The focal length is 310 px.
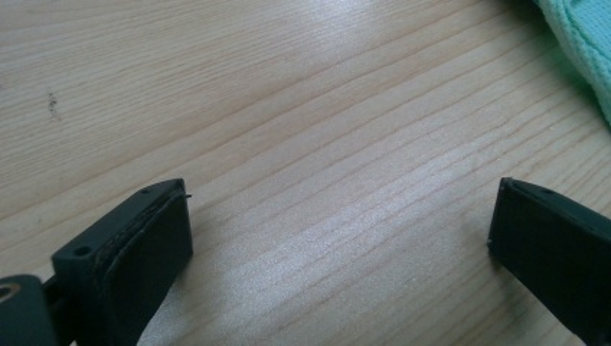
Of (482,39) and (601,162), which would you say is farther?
(482,39)

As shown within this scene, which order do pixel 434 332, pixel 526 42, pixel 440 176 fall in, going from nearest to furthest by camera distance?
pixel 434 332 < pixel 440 176 < pixel 526 42

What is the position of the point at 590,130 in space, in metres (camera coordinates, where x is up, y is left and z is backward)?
(0.016, -0.104, -0.114)

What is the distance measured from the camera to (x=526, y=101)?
12.0cm

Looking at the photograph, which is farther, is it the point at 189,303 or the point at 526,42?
the point at 526,42

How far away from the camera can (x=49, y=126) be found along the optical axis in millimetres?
119

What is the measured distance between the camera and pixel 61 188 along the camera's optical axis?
107mm

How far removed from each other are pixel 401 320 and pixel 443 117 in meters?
0.074

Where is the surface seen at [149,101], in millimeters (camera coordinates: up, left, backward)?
(28, 62, -123)

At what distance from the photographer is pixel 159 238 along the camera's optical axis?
7.1 cm

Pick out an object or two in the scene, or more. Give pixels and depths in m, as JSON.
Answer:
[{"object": "garment", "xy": [580, 49], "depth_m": 0.121}]

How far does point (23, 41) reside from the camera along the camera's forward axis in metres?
0.140

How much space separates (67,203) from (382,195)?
10.6 cm

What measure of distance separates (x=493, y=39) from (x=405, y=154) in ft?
0.242

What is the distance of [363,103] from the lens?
0.398ft

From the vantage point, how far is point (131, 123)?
11.9 cm

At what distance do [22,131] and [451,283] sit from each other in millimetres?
160

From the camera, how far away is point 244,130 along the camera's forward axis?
11.7cm
